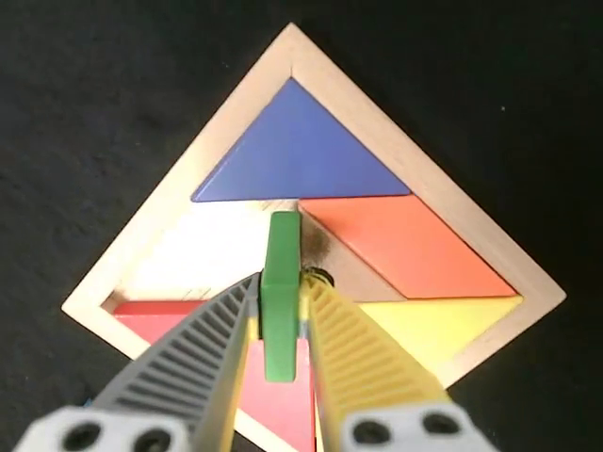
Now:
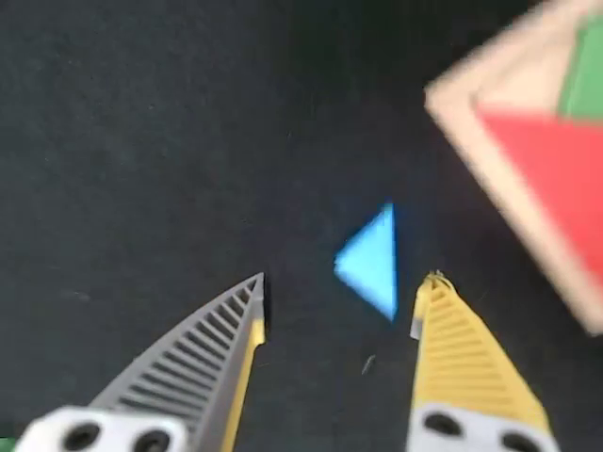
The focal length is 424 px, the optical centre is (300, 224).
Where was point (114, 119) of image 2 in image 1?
out of view
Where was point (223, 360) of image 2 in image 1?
on the gripper
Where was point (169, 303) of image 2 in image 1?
out of view
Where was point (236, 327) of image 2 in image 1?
on the gripper
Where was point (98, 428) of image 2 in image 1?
on the gripper
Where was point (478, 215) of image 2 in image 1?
hidden
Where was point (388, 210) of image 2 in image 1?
hidden
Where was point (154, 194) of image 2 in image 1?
out of view
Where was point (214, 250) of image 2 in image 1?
out of view
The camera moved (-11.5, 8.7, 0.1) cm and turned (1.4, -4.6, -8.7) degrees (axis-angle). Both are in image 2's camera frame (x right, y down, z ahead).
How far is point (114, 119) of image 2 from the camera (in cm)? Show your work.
In image 1: out of view, so can't triangulate
Depth ≈ 19.9 cm
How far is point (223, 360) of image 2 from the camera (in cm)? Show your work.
In image 1: it moves with the camera, so can't triangulate
Depth ≈ 9.5 cm
